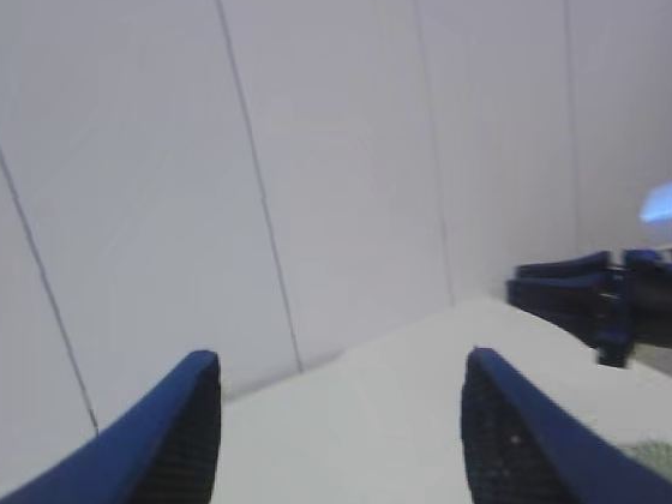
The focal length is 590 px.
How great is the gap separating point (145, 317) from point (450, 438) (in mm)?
568

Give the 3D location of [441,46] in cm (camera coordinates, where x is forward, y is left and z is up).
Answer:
(118.7, -21.2, 41.5)

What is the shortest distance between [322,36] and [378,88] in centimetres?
15.3

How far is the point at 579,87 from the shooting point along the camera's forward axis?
1.373 metres

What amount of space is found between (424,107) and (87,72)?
0.639 meters

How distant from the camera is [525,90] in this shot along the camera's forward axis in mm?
1309

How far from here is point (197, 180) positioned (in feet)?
3.422

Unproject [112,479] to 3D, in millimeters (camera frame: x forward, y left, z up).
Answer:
(75, 28, -28)

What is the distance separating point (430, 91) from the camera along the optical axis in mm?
1204

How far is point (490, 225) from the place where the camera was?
53.83 inches

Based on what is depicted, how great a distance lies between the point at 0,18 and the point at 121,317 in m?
0.508

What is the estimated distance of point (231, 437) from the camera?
41.48 inches

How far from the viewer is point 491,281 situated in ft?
4.641

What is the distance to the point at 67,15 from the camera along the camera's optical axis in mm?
887

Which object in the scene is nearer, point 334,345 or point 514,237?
point 334,345

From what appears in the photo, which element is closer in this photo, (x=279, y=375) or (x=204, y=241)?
(x=204, y=241)

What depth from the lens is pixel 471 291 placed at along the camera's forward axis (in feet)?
4.573

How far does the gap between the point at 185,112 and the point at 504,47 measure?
2.273 feet

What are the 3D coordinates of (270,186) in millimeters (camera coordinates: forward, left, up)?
(1107, 123, 123)

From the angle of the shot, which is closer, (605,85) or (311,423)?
(311,423)

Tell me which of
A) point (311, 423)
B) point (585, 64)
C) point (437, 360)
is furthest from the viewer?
point (585, 64)

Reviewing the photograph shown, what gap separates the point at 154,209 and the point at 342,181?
366 mm

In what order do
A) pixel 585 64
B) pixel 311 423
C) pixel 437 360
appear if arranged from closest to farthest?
pixel 311 423, pixel 437 360, pixel 585 64
